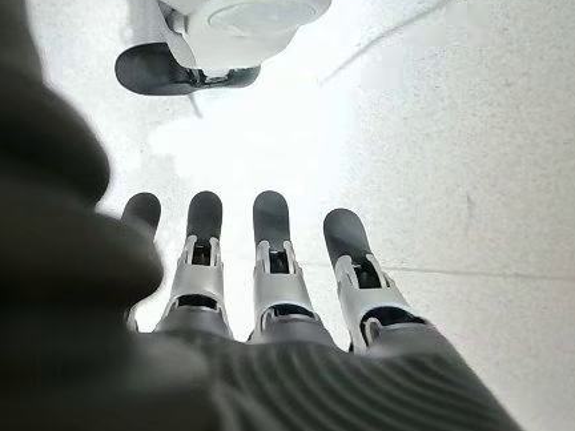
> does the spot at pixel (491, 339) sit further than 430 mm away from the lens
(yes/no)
Yes
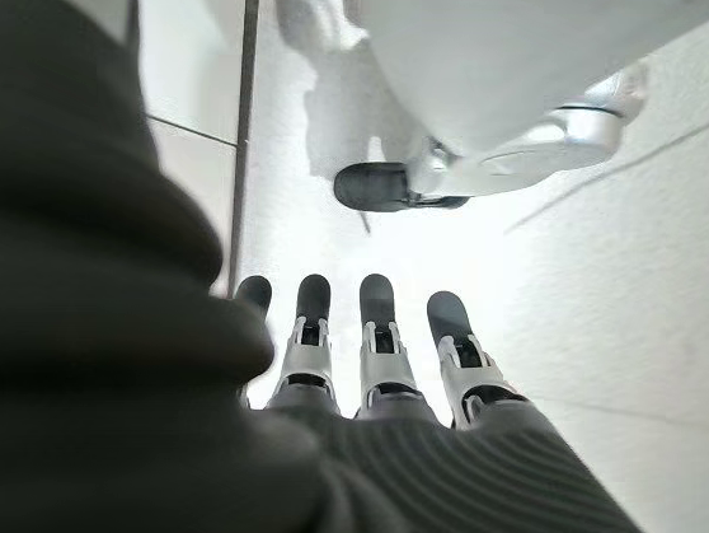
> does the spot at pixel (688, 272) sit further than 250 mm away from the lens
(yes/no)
Yes
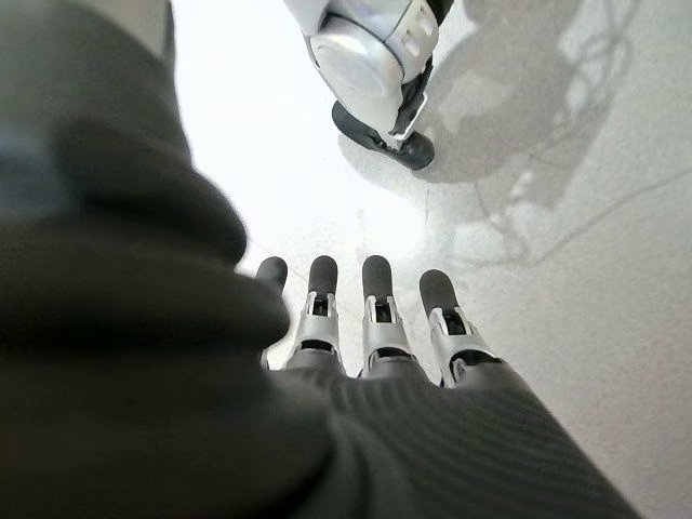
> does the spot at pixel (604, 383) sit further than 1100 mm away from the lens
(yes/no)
No
